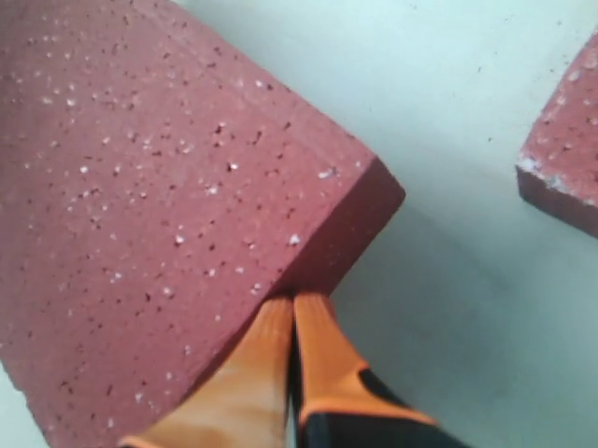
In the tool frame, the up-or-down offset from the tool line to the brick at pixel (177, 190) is 2.9 centimeters up.
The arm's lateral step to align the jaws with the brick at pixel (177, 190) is 3.4 centimeters to the left.
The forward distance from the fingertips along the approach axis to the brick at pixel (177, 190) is 2.5 centimeters.
